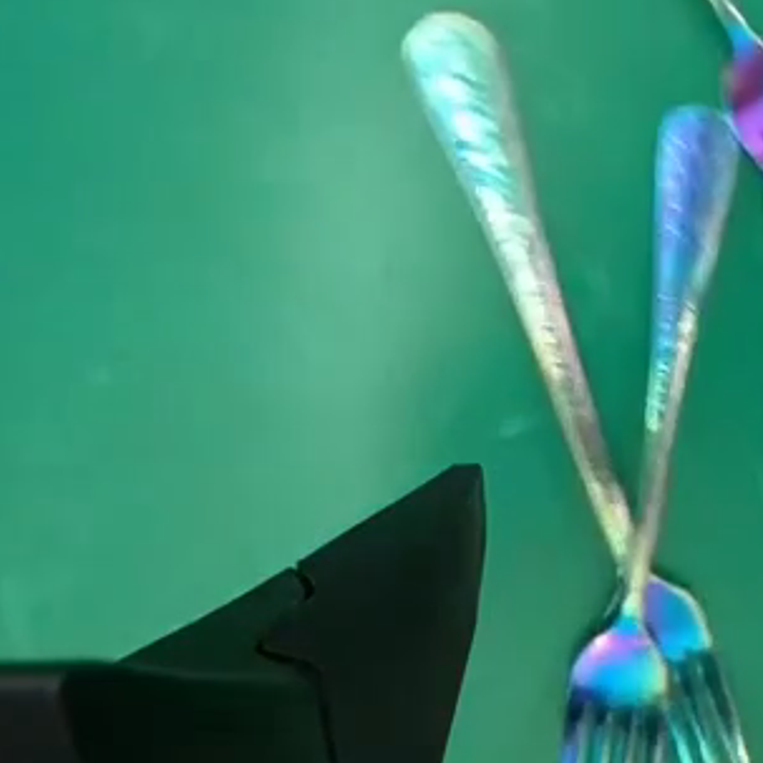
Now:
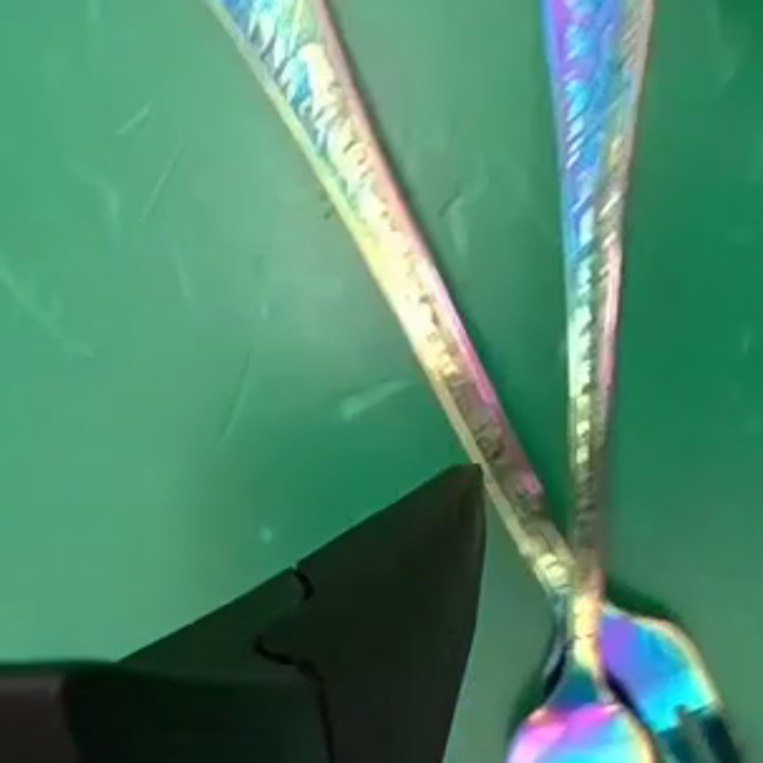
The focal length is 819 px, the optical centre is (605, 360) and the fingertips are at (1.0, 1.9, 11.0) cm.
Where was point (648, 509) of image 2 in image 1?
[687, 513]
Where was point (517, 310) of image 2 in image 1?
[613, 378]
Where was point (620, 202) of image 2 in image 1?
[690, 321]
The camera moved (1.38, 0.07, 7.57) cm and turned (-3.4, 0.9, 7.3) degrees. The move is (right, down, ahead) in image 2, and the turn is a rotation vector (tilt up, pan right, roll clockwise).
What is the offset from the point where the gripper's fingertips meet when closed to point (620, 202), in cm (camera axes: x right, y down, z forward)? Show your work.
Same point in image 1: (690, 321)
Lens distortion: small
With the camera's turn undone = (690, 321) rotated by (3.4, -0.9, -7.3) degrees = (669, 263)
Shift in y = 263 − 202 = 61 px
Pixels from centre = 263 − 360 = -97 px
Depth = (focal length × move down − pixels from centre × move ahead) ÷ shift = (819 × 0.07 − (-97) × 7.57) ÷ 61 = (57.33 − (-734.29)) ÷ 61 = 791.62 ÷ 61 = 13.0 cm
Right of the camera = (x − centre x) × depth ÷ focal length = (620 − 605) × 13.0 ÷ 819 = 0.2 cm
Down from the camera = (y − centre y) × depth ÷ focal length = (202 − 360) × 13.0 ÷ 819 = -2.5 cm
Offset = (right, down, depth) − fingertips = (0.2, -2.5, 13.0) − (1.0, 1.9, 11.0) = (-0.8, -4.4, 2.0) cm
If I closed now, would that point be between the fingertips? no
